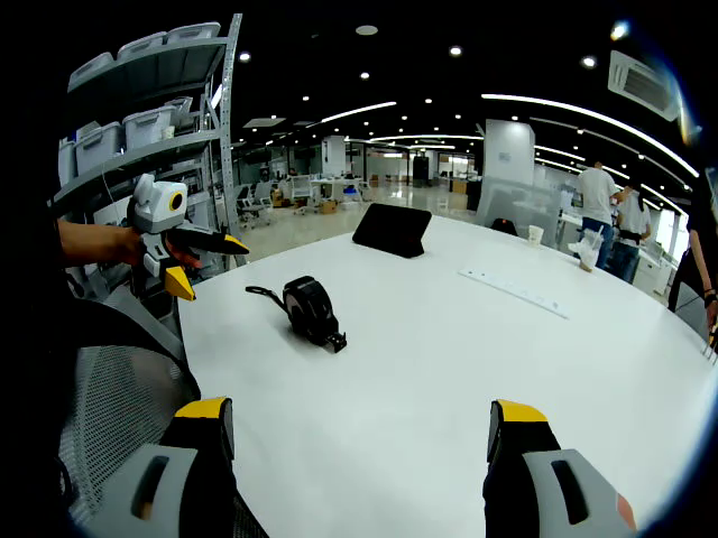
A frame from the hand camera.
Query: Camera-to-point [509, 386] range? Tell me briefly.
Result: Seen from the camera, point [509, 386] lies at a depth of 0.24 meters.
Query: Camera-to-point [405, 148] range? Tell me briefly.
Result: Seen from the camera, point [405, 148] lies at a depth of 4.85 meters.
Query: Camera-to-point [351, 169] range? Tell me briefly.
Result: Seen from the camera, point [351, 169] lies at a depth of 5.08 meters.
